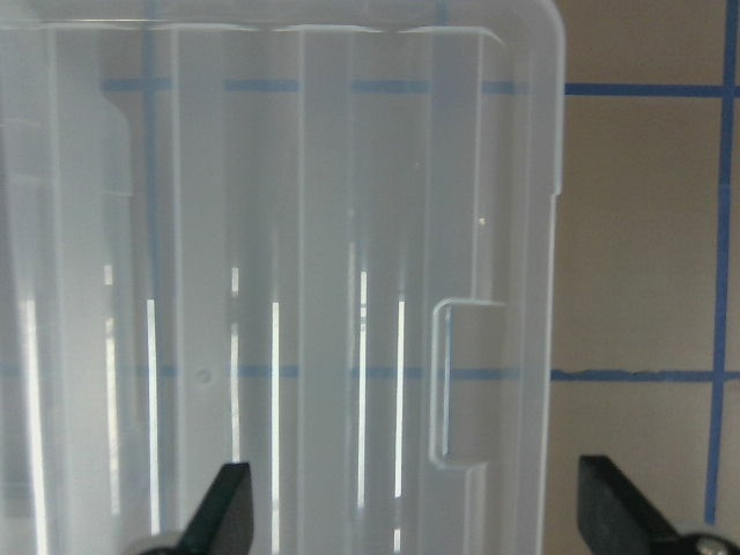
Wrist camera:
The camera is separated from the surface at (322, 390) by 18.0 inches.
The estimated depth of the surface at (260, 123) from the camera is 17.2 inches.
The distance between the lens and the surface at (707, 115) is 17.1 inches.
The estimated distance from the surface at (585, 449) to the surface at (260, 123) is 15.3 inches.
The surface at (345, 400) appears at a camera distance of 18.1 inches.
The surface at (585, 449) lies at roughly 18.2 inches from the camera.
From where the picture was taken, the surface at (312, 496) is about 18.4 inches away.
